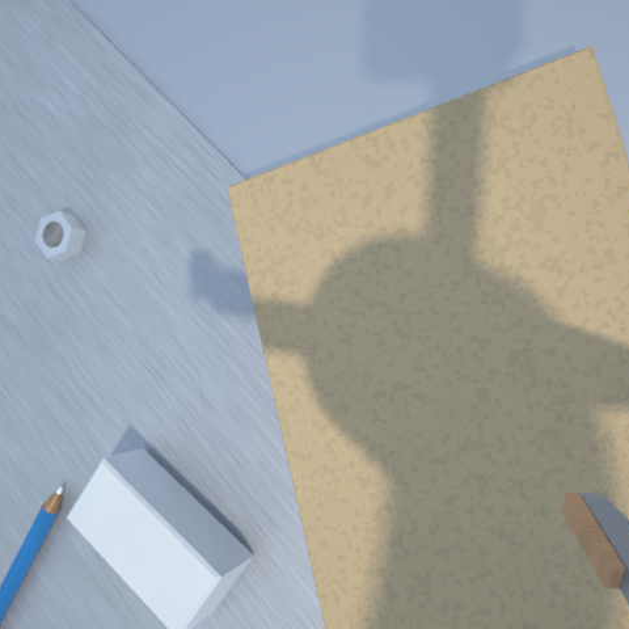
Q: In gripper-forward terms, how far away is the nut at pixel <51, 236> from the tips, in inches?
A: 8 in
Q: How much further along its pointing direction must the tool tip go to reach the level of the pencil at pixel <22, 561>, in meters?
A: 0.14 m
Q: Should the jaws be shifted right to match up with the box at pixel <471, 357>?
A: yes
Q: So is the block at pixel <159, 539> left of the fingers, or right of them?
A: left
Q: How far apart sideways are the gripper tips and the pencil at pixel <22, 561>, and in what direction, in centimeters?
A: 11 cm left
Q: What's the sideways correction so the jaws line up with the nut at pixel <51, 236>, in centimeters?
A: 10 cm left
